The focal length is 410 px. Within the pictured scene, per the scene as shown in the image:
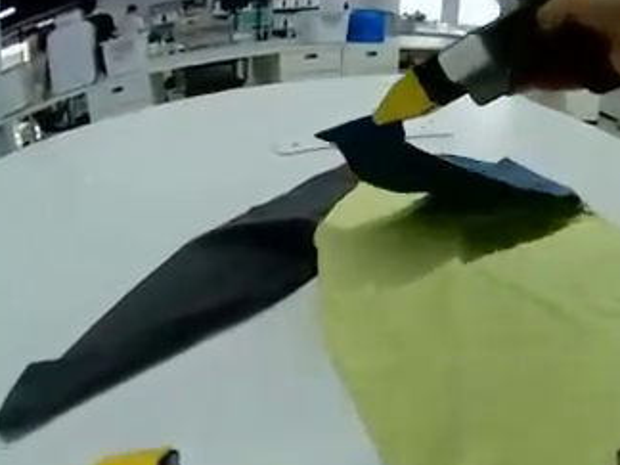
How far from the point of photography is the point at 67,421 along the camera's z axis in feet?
0.71

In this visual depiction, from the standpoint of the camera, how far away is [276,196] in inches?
18.25

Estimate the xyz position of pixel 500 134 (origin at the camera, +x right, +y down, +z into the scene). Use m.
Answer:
(0.330, -0.184, 0.655)

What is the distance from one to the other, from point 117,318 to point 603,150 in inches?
32.19

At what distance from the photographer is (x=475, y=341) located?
250mm

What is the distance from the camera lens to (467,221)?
14.97 inches

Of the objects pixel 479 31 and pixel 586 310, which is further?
pixel 586 310

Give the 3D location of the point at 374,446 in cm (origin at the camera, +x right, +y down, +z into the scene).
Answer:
(3.1, 11.4, 19.3)

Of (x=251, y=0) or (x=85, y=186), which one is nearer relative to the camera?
(x=85, y=186)

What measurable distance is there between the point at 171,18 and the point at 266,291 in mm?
6304

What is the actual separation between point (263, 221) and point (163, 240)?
0.371 ft

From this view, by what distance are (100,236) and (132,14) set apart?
6.49m

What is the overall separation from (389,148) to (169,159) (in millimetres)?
427

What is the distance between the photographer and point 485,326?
26.1cm

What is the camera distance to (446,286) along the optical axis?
0.30 meters

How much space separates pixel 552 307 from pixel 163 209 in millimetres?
421

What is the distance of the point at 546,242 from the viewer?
34.8 cm

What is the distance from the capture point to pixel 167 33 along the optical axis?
4.72 m

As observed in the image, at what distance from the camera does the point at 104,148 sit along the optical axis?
0.75 m

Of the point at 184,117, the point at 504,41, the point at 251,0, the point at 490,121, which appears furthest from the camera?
the point at 251,0

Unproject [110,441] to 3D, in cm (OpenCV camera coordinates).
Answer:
(-13.1, 12.0, 20.5)

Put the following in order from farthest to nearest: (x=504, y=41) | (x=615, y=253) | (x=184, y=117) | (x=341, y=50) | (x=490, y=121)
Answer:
(x=341, y=50)
(x=184, y=117)
(x=490, y=121)
(x=615, y=253)
(x=504, y=41)

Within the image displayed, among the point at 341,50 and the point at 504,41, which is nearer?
the point at 504,41
